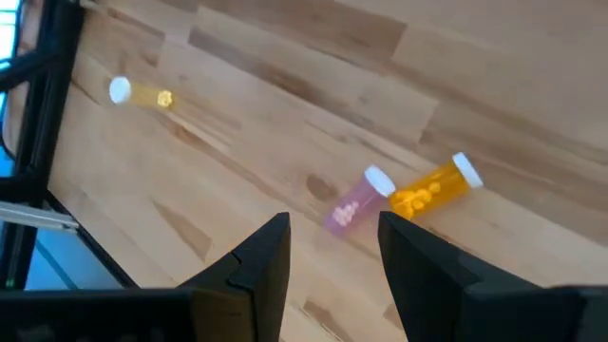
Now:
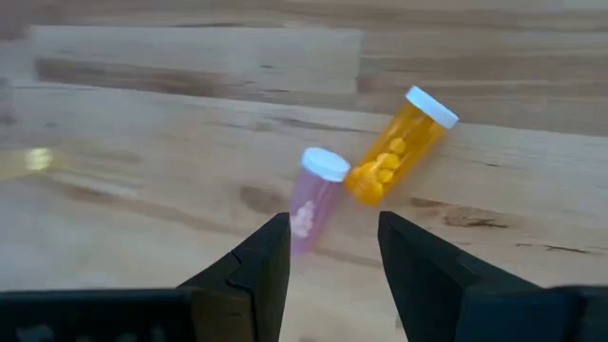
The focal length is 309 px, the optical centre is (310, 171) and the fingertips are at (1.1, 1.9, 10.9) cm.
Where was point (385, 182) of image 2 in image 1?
[416, 209]
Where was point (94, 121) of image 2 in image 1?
[217, 87]
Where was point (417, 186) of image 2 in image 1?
[438, 220]
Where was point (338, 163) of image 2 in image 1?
[388, 185]
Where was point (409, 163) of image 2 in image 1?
[438, 202]
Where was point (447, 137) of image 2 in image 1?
[470, 194]
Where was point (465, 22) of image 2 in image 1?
[511, 123]
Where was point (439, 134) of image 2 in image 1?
[465, 190]
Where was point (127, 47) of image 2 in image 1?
[264, 46]
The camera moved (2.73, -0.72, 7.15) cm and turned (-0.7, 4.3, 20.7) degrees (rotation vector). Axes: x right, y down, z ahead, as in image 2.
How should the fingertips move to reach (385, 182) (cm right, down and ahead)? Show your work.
Same point in image 1: (416, 209)
Lens distortion: small, but the point shifts too little to triangulate reliably
Depth ≈ 16.7 cm
Right of the camera = (x - centre x) × depth / focal length = (385 - 310) × 16.7 / 309 = 4.1 cm
Down from the camera = (y - centre y) × depth / focal length = (182 - 171) × 16.7 / 309 = 0.6 cm
Offset = (right, down, depth) - fingertips = (4.1, 0.6, 16.7) - (1.1, 1.9, 10.9) = (3.0, -1.3, 5.8) cm
Between the fingers? no
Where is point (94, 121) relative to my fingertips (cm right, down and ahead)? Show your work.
Same point in image 1: (217, 87)
Lens distortion: small
Corrected for the turn = (217, 87) rotated by (0.7, -4.3, -20.7) degrees = (166, 124)
Parallax in x = 166 - 94 = 72 px
Pixels from centre = 166 - 310 = -144 px
Depth = (focal length × move right - pixels from centre × move ahead) / parallax = (309 × 2.73 - (-144) × 7.15) / 72 = (843.57 - (-1029.6)) / 72 = 1873.17 / 72 = 26.0 cm
Right of the camera ≈ -18.4 cm
Down from the camera ≈ -4.3 cm
Offset = (right, down, depth) - fingertips = (-18.4, -4.3, 26.0) - (1.1, 1.9, 10.9) = (-19.5, -6.2, 15.1) cm
Between the fingers? no
